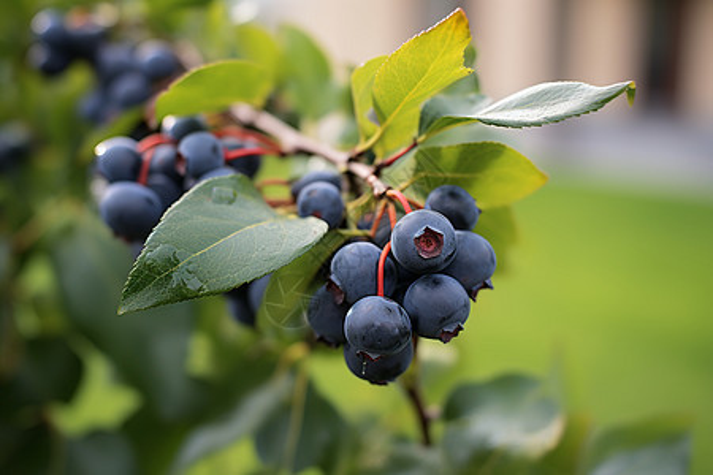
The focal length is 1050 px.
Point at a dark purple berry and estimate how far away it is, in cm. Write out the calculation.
Position in the image: (472, 263)
Edge pixels: (469, 231), (474, 300)
Apparent size = sqrt((474 - 469)^2 + (300 - 231)^2) = 69 px
Actual size ≈ 1.3 cm
Distance from the camera = focal length * actual size / apparent size = 1050 * 1.3 / 69 = 19.8 cm
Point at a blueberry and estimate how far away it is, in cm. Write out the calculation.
Position in the image: (438, 306)
Edge pixels: (422, 276), (452, 338)
Apparent size = sqrt((452 - 422)^2 + (338 - 276)^2) = 69 px
Actual size ≈ 1.3 cm
Distance from the camera = focal length * actual size / apparent size = 1050 * 1.3 / 69 = 19.8 cm
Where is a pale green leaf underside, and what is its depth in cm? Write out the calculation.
Position in the image: (534, 106)
Edge pixels: (420, 127), (634, 87)
Apparent size = sqrt((634 - 420)^2 + (127 - 87)^2) = 218 px
Actual size ≈ 4.0 cm
Distance from the camera = focal length * actual size / apparent size = 1050 * 4.0 / 218 = 19.3 cm
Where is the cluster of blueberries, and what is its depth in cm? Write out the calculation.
Position in the image: (404, 285)
Edge pixels: (333, 345), (479, 211)
Apparent size = sqrt((479 - 333)^2 + (345 - 211)^2) = 198 px
Actual size ≈ 3.7 cm
Distance from the camera = focal length * actual size / apparent size = 1050 * 3.7 / 198 = 19.6 cm
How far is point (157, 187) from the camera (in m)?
0.235
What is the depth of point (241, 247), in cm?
19.3
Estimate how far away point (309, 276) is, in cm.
21.2
